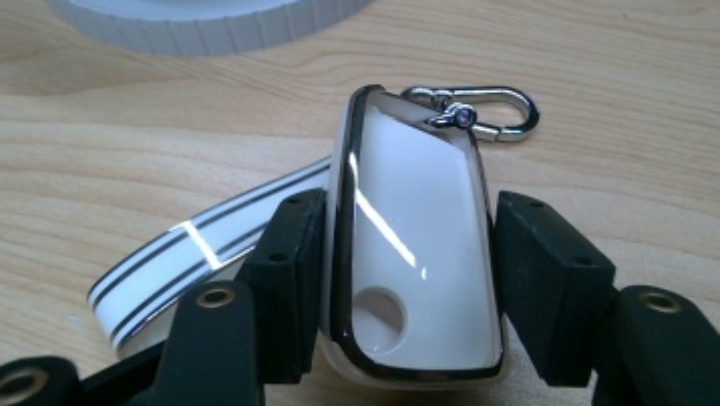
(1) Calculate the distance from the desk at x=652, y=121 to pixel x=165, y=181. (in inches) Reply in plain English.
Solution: The desk at x=652, y=121 and pixel x=165, y=181 are 6.3 in apart.
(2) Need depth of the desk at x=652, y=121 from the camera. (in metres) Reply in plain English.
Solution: The desk at x=652, y=121 is at a depth of 0.143 m.
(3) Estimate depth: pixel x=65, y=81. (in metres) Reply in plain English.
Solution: The distance from the camera to pixel x=65, y=81 is 0.159 m.
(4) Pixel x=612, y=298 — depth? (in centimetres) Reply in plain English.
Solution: From the lens, pixel x=612, y=298 is about 6.9 cm away.
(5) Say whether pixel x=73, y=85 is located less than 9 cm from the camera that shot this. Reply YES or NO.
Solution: NO
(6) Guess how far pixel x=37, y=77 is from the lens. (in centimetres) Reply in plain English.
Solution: From the lens, pixel x=37, y=77 is about 16.0 cm away.
